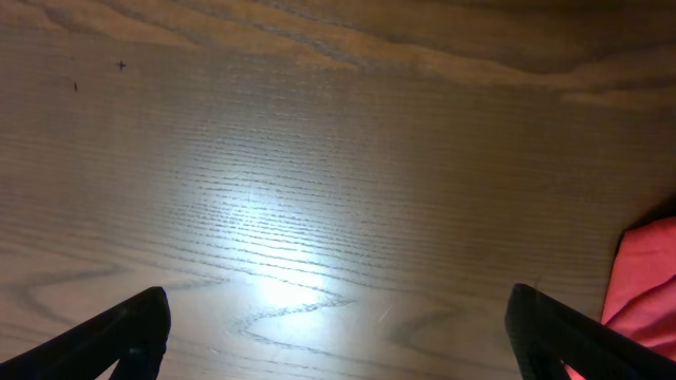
With the gripper as reference, the coral-red garment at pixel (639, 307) sits to the right.
